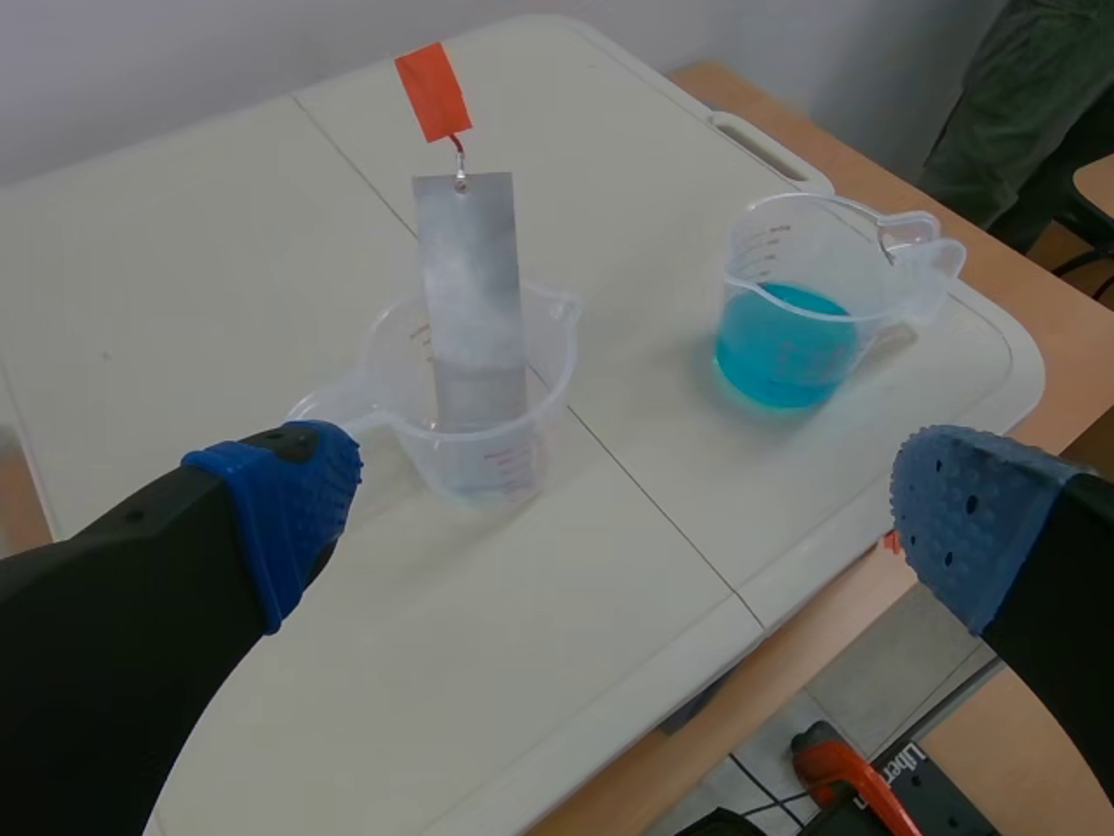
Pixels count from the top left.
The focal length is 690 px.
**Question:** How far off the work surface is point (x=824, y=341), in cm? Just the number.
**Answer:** 6.1

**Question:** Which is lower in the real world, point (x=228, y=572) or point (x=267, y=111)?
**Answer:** point (x=267, y=111)

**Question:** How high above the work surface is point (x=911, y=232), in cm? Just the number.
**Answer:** 7.7

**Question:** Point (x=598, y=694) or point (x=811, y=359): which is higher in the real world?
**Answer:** point (x=811, y=359)

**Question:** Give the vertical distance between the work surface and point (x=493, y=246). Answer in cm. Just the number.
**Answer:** 10.9

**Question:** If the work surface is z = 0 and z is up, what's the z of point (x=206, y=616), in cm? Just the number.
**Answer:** 23.0

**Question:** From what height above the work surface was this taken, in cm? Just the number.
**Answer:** 30.9

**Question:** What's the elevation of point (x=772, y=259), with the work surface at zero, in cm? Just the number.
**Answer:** 4.3

